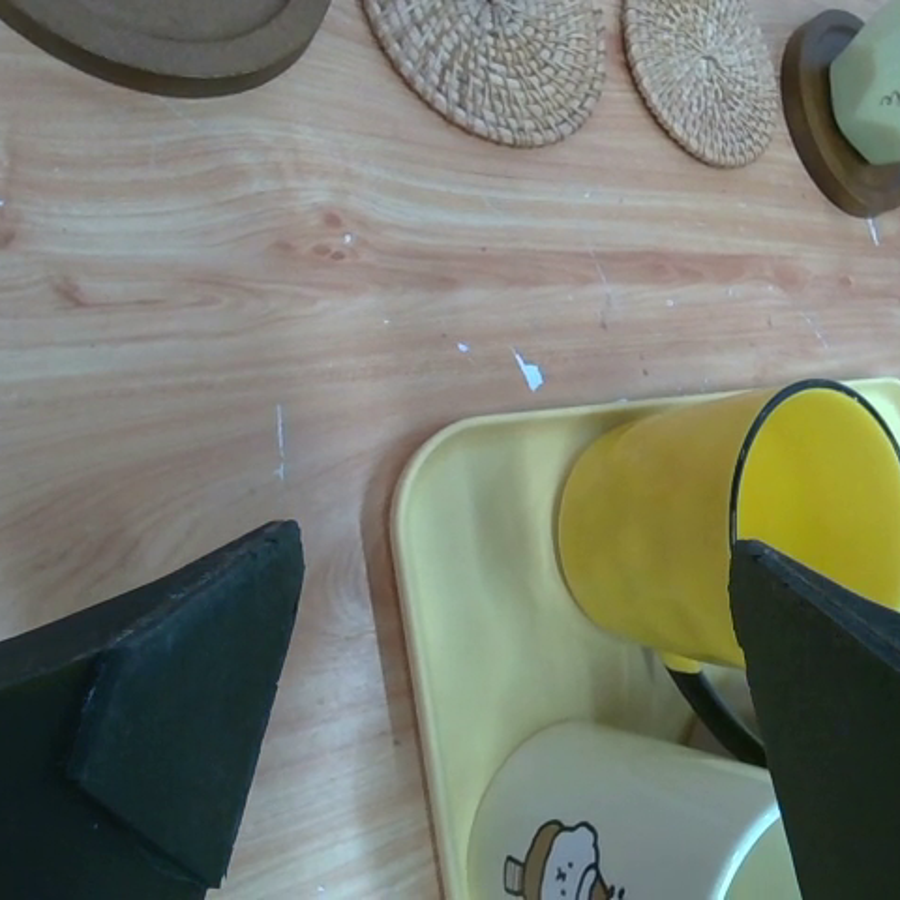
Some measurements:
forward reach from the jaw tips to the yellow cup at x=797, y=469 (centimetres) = 8
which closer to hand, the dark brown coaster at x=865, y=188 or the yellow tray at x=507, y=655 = yellow tray
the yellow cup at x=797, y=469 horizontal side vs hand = right
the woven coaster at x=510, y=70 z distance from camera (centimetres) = 27
